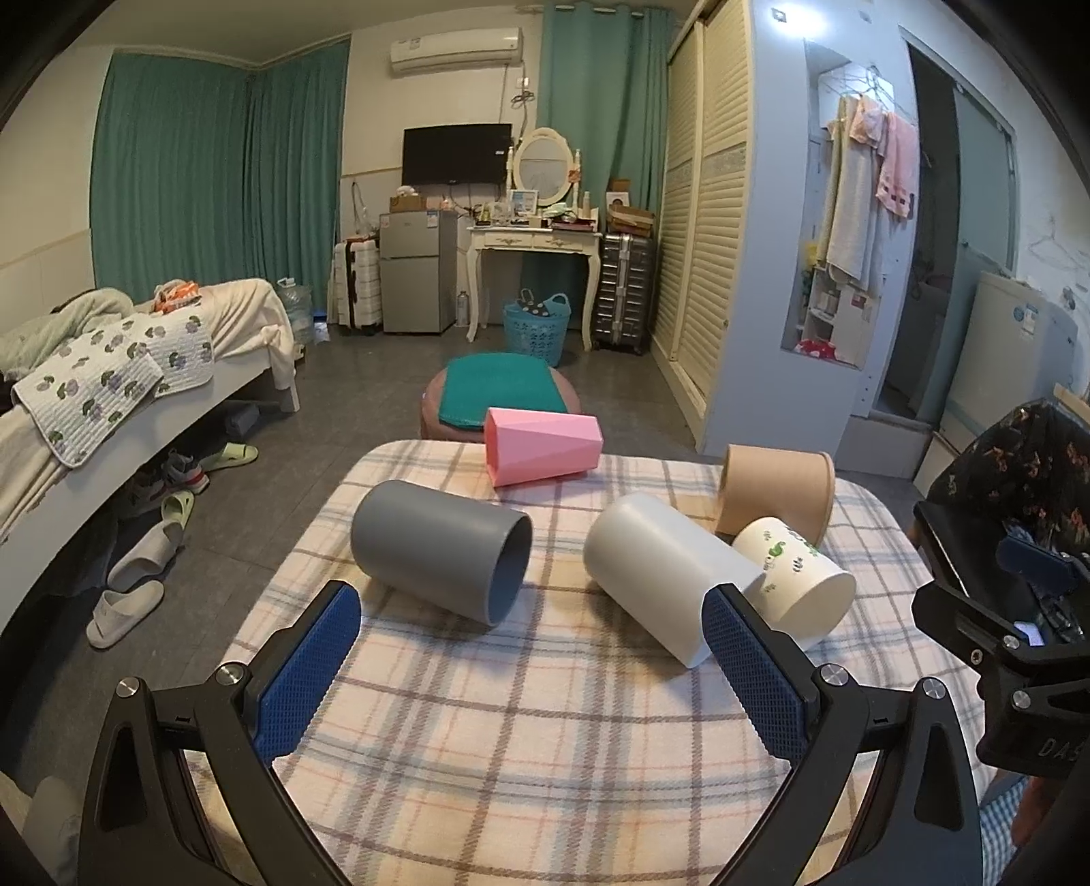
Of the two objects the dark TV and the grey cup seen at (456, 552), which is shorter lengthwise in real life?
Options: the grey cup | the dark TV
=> the grey cup
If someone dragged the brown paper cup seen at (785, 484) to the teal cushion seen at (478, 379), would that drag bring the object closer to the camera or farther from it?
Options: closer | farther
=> farther
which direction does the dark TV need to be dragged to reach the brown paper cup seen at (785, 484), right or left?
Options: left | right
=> right
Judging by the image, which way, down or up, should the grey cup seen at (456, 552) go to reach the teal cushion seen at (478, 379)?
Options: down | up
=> up
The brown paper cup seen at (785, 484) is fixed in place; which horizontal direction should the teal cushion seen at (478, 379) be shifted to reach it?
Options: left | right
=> right
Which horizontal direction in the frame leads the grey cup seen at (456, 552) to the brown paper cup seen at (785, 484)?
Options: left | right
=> right
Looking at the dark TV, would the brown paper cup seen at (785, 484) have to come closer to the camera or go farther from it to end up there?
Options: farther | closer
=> farther
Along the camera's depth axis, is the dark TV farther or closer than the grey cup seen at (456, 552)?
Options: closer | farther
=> farther
